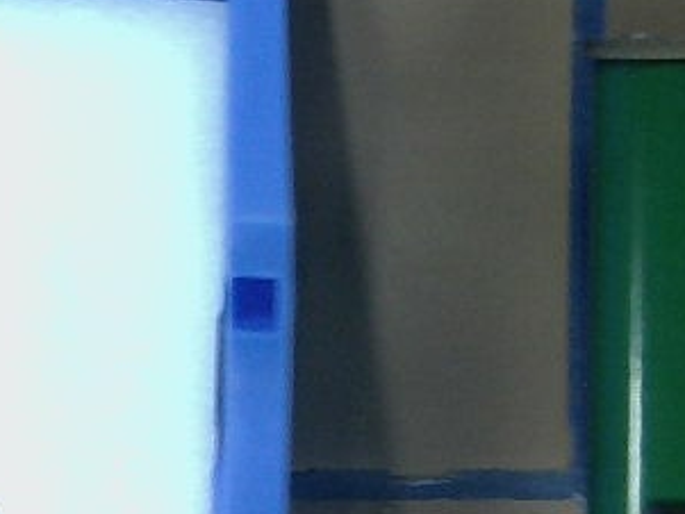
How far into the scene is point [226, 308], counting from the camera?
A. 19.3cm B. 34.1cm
A. 19.3cm
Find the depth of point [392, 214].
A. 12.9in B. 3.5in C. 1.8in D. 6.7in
A. 12.9in
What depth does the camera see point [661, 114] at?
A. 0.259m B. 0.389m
A. 0.259m
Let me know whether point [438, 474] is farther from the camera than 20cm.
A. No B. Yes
B. Yes
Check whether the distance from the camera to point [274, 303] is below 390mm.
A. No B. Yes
B. Yes
